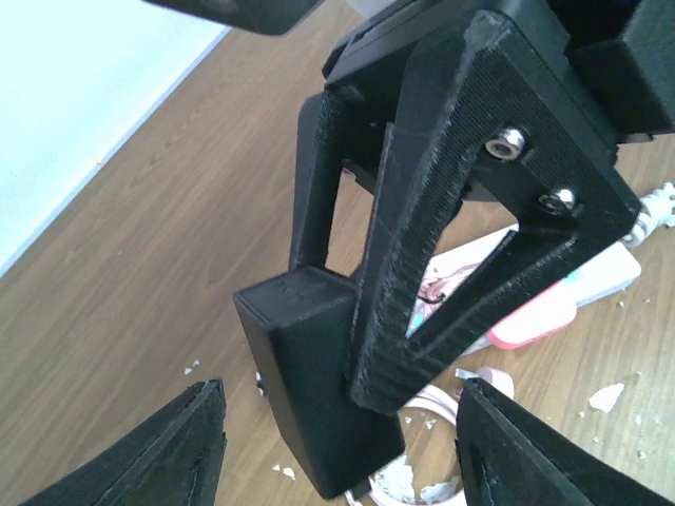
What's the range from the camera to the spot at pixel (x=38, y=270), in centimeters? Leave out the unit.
44.1

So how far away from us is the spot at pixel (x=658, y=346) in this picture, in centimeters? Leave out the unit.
31.3

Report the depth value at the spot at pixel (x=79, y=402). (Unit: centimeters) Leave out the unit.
36.2

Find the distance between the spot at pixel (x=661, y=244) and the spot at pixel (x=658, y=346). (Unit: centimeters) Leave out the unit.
9.4

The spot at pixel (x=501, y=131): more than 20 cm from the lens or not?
no

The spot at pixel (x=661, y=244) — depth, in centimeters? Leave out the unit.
35.1

